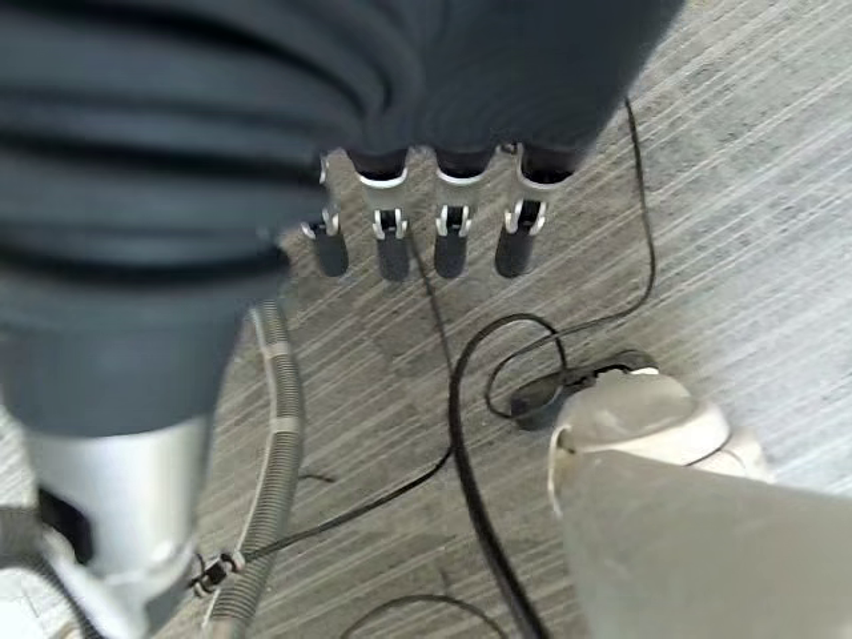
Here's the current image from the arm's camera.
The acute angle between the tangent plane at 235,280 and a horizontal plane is 52°.
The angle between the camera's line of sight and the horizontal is 80°.
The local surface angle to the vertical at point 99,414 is 42°.
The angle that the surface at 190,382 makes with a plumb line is 22°.
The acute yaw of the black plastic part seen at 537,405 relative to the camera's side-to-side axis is 34°.
